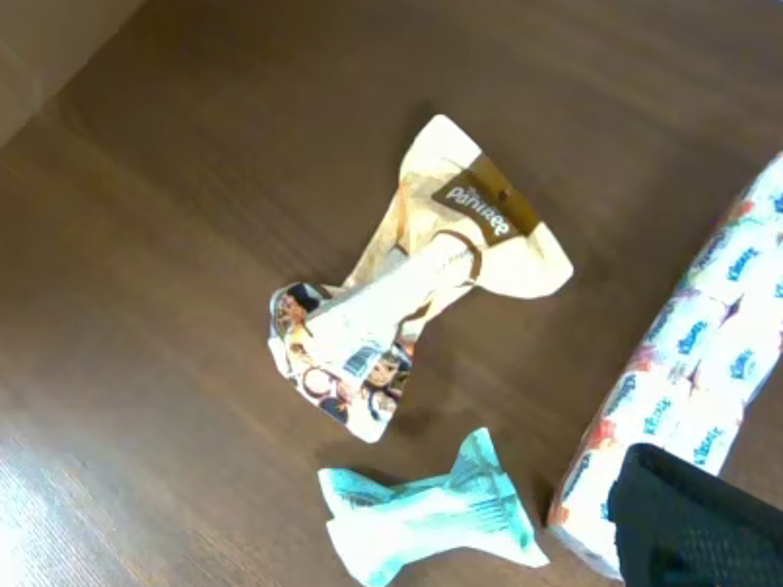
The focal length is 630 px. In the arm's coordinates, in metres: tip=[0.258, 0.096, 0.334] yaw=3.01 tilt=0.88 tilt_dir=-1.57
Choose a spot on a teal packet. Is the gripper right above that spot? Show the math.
Teal packet: pixel (397, 523)
Spot straight below the gripper: (383, 520)
Gap right in the image ≈ 0.007 m
Gap up in the image ≈ -0.002 m
Image right, in the arm's axes = (cos(yaw), sin(yaw)) = (cos(3.01), sin(3.01)) = (-0.991, 0.131)
Image up, in the arm's axes = (-sin(yaw), cos(yaw)) = (-0.131, -0.991)
Move = gap right × image right + gap up × image up = 0.007 × (-0.991, 0.131) + (-0.002) × (-0.131, -0.991) = (-0.007, 0.003) m
Goal = tip + move = (0.258, 0.096) + (-0.007, 0.003) = (0.251, 0.099) m
Distance to move = √((-0.007)² + 0.003²) = 0.008 m
Lined up (within 0.02 m)? 0.008 < 0.02, so yes
